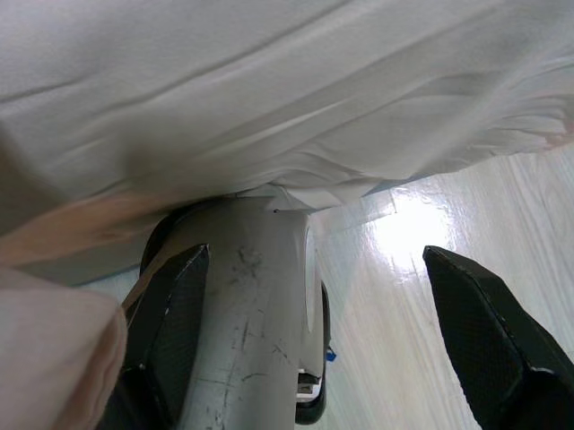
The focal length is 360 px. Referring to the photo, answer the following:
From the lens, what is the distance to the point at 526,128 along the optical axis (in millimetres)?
208

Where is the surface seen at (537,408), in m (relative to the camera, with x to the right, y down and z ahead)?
(0.047, 0.037, 0.067)

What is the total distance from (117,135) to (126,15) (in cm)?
3.8

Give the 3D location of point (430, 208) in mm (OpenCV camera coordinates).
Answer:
(200, -5, 505)

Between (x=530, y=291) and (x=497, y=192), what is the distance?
14.2 centimetres

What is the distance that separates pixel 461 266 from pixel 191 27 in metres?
0.08

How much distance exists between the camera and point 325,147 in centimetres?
15.3

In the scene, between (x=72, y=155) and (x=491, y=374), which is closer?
(x=491, y=374)

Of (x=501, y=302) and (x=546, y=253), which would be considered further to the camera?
(x=546, y=253)

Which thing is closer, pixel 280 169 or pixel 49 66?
pixel 49 66

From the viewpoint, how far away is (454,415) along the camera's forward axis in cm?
49.1

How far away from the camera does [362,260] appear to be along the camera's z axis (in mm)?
502

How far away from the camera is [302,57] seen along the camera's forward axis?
3.52 inches

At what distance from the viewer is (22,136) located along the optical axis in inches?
3.67

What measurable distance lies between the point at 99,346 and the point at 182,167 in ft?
0.27

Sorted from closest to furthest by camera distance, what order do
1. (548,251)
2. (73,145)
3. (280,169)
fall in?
(73,145)
(280,169)
(548,251)

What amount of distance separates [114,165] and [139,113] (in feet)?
0.09

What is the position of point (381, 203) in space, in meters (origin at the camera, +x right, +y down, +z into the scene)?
(0.133, -0.011, 0.509)

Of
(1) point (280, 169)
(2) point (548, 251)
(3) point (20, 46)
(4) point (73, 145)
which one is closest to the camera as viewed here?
(3) point (20, 46)

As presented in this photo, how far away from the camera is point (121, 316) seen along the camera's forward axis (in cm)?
6.6

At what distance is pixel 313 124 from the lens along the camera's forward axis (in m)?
0.12

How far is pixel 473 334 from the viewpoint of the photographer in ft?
0.27

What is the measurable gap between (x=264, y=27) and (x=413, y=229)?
1.534ft
